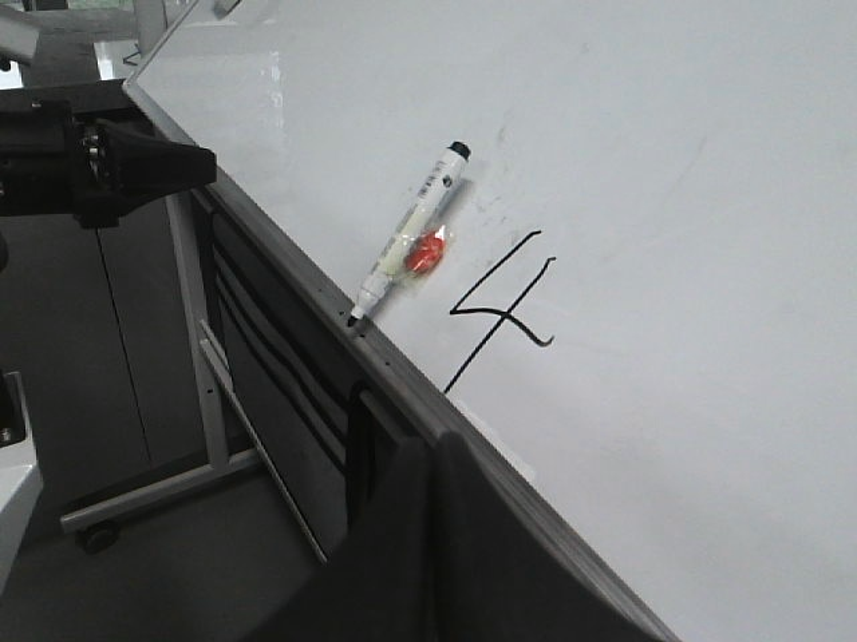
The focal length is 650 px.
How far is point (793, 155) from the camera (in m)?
0.298
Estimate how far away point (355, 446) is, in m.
0.456
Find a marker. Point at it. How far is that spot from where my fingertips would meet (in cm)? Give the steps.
Where the fingertips would meet: pixel (437, 484), depth ~ 11.7 cm
Marker: pixel (442, 181), depth ~ 38.8 cm
Ahead = object depth - fingertip depth = 38.8 - 11.7 = 27.1 cm
Right of the fingertips ~ 0.5 cm
Down from the fingertips ~ -10.6 cm
Total distance = sqrt(ahead**2 + right**2 + down**2) = sqrt(27.1**2 + 0.5**2 + (-10.6)**2) = 29.1 cm
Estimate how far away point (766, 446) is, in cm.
25.4
